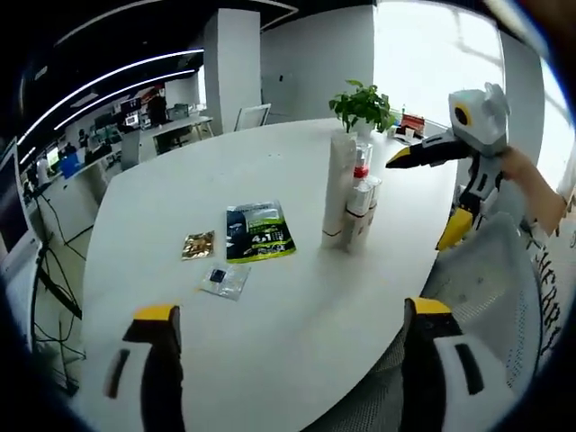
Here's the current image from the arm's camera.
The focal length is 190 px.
Point (322, 131) is it farther from camera than the green-black sachet located at (257, 232)?
A: Yes B: No
A: Yes
Could you estimate how far the tabletop located at (270, 298) is from the camera?
A: 157 millimeters B: 243 millimeters
B: 243 millimeters
How far does the small bottle located at (354, 227) lie from the point of view of this shot?
A: 158 millimeters B: 270 millimeters
B: 270 millimeters
I'd like the distance from the camera to the tall tube located at (339, 188).
A: 245 millimeters B: 398 millimeters C: 151 millimeters
A: 245 millimeters
What's the distance from my viewpoint to the red-collared spray bottle located at (362, 170)?
A: 126 millimeters B: 184 millimeters C: 392 millimeters D: 268 millimeters
D: 268 millimeters
Could you estimate how far point (293, 184) is from the camera?
A: 228 millimeters B: 500 millimeters
B: 500 millimeters
How far away from the viewer does point (283, 130) sit?
A: 1072 millimeters B: 2049 millimeters C: 293 millimeters D: 561 millimeters
A: 1072 millimeters
Need depth of point (358, 90) from the camera.
A: 494 millimeters B: 2622 millimeters C: 1503 millimeters D: 862 millimeters
D: 862 millimeters
